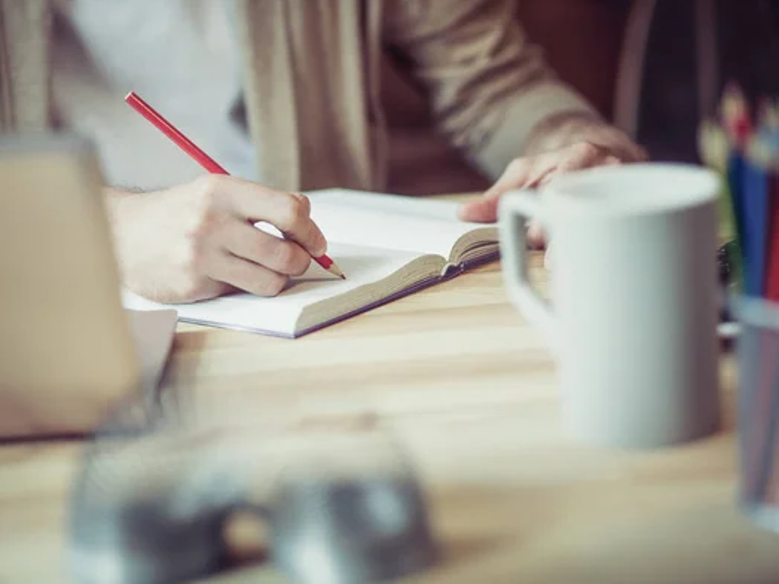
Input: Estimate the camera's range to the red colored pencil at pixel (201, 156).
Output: 92.7 centimetres
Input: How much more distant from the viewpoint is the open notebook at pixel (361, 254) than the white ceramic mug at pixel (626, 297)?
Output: 25.3 centimetres
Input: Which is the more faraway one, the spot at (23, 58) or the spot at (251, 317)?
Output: The spot at (23, 58)
